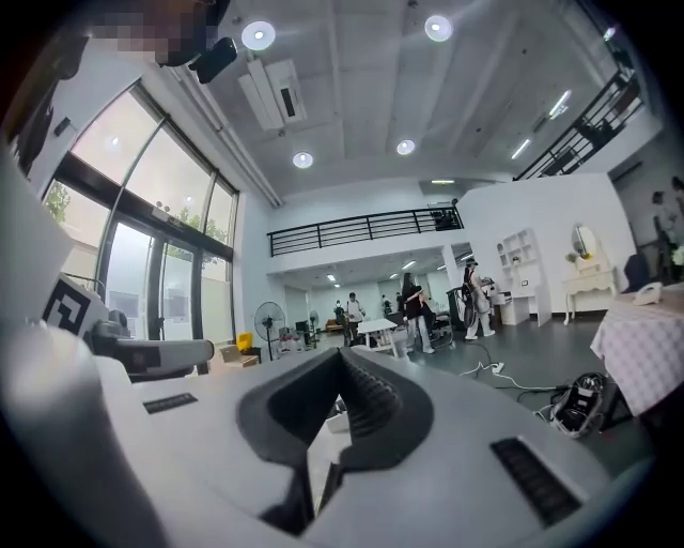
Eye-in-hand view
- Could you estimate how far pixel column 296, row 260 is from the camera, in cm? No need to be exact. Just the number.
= 441
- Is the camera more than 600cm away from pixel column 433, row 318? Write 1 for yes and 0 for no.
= 0
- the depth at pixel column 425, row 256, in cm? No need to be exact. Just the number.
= 460
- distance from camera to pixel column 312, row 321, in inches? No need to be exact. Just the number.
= 231
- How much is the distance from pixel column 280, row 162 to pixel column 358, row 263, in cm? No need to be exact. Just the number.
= 399
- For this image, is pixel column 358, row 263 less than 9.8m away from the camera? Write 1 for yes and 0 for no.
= 1
